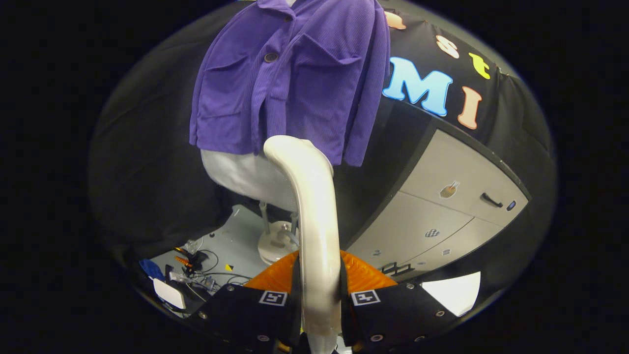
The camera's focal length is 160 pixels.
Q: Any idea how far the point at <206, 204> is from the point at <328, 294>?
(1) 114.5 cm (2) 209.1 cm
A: (1) 114.5 cm
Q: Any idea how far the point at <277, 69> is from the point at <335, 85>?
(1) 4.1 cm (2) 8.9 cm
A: (2) 8.9 cm
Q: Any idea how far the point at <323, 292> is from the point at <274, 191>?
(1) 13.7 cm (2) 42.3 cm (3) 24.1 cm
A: (3) 24.1 cm
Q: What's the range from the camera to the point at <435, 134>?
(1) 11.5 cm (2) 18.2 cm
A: (2) 18.2 cm
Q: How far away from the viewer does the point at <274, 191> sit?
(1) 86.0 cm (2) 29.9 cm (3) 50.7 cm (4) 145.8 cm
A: (2) 29.9 cm
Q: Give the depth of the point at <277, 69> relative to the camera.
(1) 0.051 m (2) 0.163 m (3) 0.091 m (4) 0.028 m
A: (2) 0.163 m
